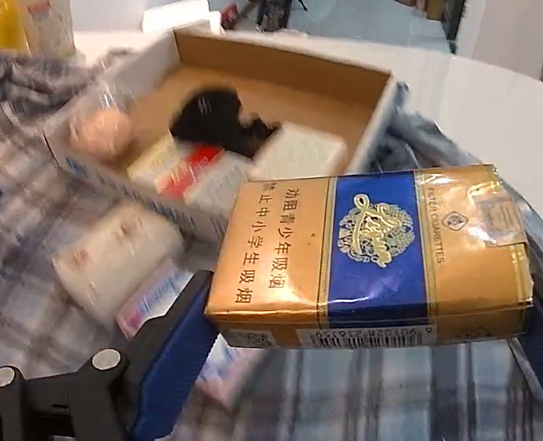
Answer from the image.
Checking: how far is the surface at 337,22 from my camera right now, in inches?
93.8
Given the surface at 275,430 and the surface at 269,117, return the one closer to the camera.
surface at 275,430
If you stretched a string from the surface at 269,117 straight to the surface at 480,13, how long would it be, in inches?
51.2
how far away is the surface at 425,264 from the camera in this shot
Measure in inches.
3.7
Which would the camera see as farther away: the surface at 480,13 or the surface at 243,290?
surface at 480,13
Please give distance of the surface at 370,237 from the surface at 337,22. Measure in inches.
103.8
From the surface at 275,430, how far is the surface at 243,290, in inches?
4.2
